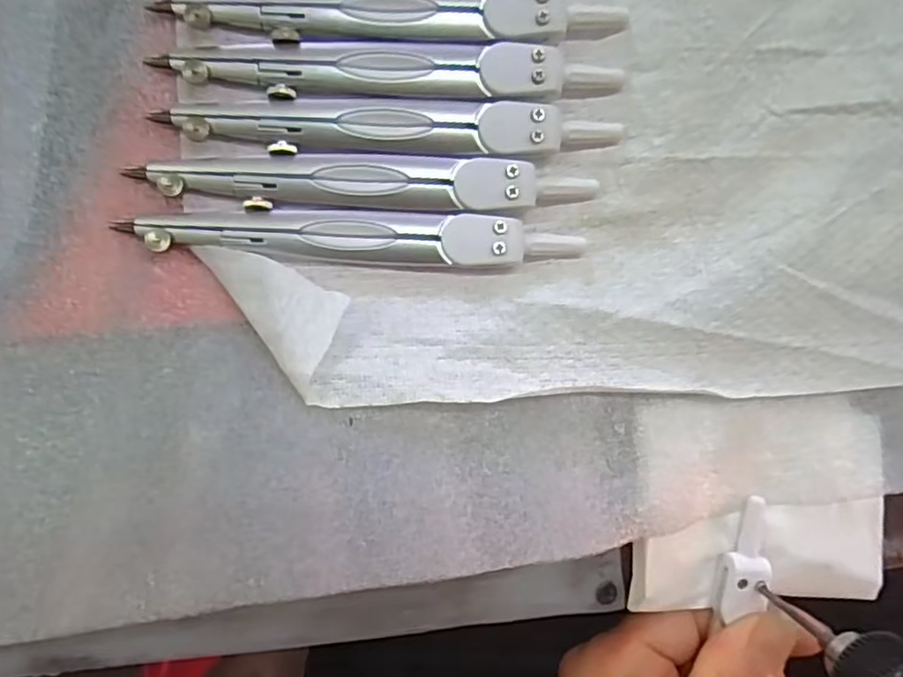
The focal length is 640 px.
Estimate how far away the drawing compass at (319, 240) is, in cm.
17.9
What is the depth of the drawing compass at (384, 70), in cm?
17.8
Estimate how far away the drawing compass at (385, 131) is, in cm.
17.9
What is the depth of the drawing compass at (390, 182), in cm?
17.9
